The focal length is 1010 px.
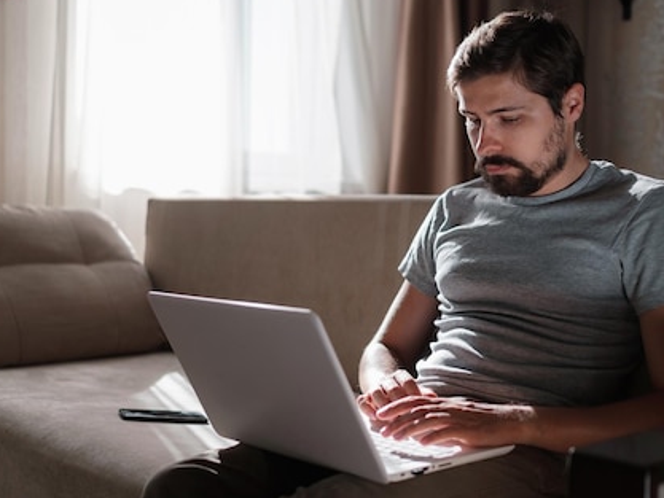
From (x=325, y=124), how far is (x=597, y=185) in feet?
6.42

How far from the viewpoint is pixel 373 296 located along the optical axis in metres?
2.16

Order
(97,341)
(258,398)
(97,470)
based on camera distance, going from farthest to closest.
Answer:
1. (97,341)
2. (97,470)
3. (258,398)

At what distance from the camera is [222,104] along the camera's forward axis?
10.1ft

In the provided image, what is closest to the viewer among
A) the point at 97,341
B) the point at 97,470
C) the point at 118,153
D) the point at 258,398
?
the point at 258,398

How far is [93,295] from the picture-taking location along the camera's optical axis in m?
2.45

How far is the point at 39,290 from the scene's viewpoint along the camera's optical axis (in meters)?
2.37

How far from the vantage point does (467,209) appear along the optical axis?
1.59 m

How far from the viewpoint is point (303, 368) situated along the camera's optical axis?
3.62 feet

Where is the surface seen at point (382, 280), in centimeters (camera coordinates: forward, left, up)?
(214, -11, -7)

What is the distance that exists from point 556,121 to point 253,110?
1838 millimetres

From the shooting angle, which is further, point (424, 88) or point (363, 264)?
point (424, 88)

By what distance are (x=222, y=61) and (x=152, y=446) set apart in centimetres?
170

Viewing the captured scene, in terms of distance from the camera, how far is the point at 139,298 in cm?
254

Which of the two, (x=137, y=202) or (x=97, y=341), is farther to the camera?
(x=137, y=202)

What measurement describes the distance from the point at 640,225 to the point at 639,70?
8.32 ft

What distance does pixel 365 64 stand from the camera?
3.43 metres

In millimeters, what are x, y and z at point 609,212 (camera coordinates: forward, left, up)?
(1385, -371, 49)

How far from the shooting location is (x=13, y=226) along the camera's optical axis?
8.07ft

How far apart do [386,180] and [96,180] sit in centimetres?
108

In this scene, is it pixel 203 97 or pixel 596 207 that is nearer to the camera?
pixel 596 207

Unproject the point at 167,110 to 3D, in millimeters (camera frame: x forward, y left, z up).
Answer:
(2966, 483, 408)

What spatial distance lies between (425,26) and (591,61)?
2.37 feet
